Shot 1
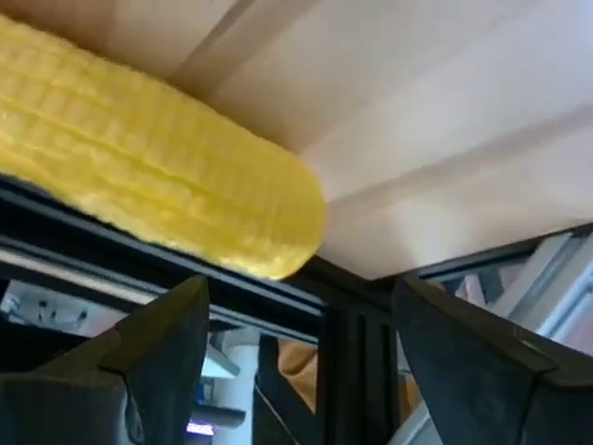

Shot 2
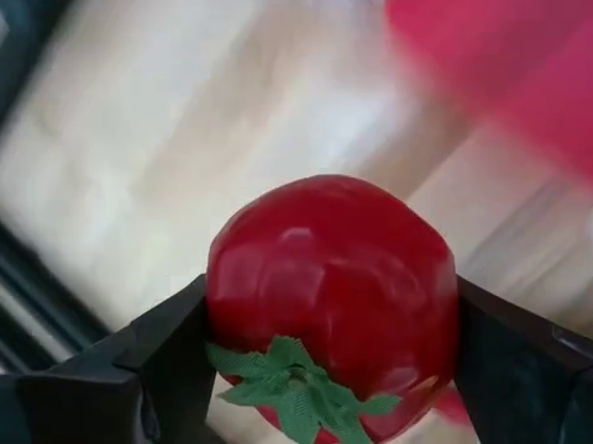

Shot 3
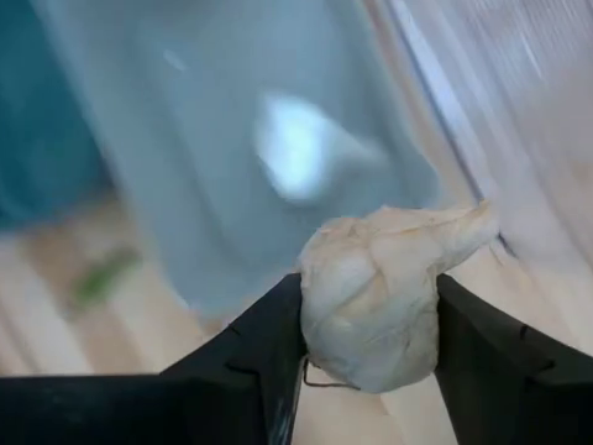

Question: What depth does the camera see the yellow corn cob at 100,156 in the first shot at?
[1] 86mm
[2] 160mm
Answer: [1] 86mm

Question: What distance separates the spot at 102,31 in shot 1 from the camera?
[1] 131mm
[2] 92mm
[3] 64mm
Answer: [2] 92mm

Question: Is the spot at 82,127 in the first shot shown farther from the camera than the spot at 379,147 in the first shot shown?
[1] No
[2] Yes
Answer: [1] No

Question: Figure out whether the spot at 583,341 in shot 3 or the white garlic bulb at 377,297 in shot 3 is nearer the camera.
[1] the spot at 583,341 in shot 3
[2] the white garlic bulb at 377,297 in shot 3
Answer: [2] the white garlic bulb at 377,297 in shot 3

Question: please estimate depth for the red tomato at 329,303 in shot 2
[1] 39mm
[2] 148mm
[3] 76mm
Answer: [3] 76mm

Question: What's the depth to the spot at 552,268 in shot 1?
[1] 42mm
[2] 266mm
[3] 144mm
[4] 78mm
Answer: [3] 144mm

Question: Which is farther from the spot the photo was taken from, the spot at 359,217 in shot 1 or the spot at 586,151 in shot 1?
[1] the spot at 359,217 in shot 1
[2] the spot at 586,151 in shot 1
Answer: [1] the spot at 359,217 in shot 1

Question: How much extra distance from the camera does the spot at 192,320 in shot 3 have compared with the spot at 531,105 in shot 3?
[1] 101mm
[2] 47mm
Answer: [2] 47mm

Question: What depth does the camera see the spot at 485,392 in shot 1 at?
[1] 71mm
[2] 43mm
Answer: [1] 71mm

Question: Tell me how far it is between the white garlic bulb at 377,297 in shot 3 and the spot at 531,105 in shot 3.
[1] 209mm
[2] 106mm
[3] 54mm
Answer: [1] 209mm

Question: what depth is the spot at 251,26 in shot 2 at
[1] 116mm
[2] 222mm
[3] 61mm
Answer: [2] 222mm

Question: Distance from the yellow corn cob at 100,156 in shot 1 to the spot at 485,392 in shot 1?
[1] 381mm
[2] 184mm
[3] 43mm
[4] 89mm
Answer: [4] 89mm

